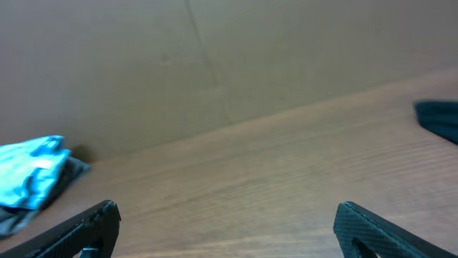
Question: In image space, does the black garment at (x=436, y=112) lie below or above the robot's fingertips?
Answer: Above

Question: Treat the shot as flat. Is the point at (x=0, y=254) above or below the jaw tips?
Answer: Below

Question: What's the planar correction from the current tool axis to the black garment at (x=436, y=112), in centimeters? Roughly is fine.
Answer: Right 34 centimeters, down 6 centimeters

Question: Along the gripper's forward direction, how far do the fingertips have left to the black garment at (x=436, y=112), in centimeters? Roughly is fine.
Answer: 28 centimeters

